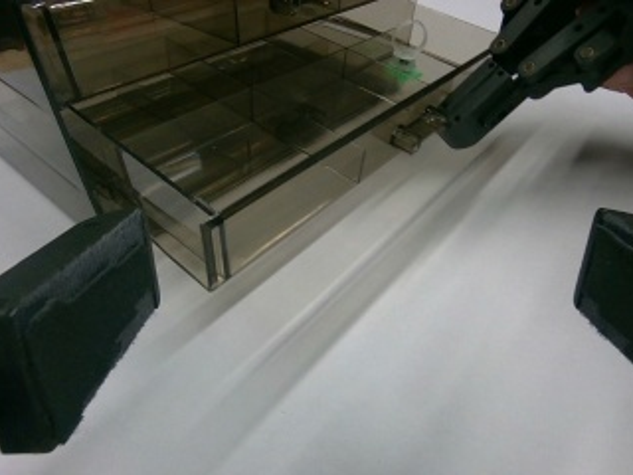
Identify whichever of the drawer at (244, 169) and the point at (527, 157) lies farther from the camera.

point at (527, 157)

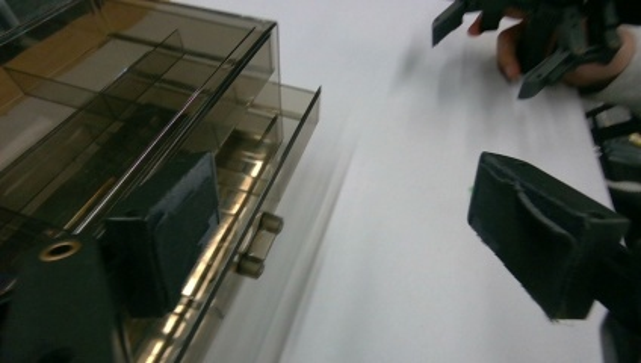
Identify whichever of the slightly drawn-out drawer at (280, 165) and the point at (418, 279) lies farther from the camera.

point at (418, 279)

